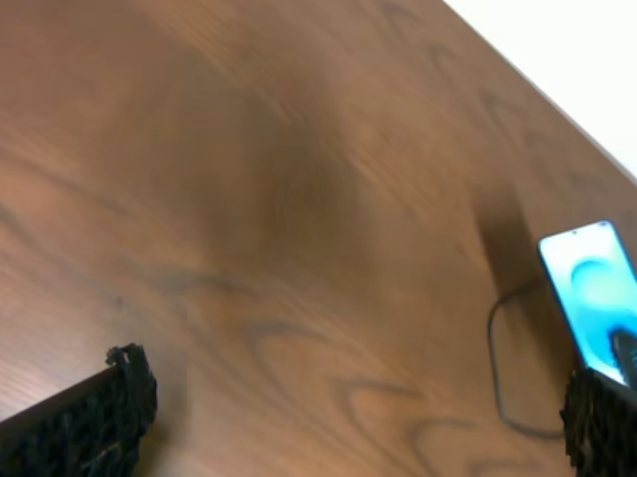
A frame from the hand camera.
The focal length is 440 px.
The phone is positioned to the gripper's right.
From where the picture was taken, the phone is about 38cm away.
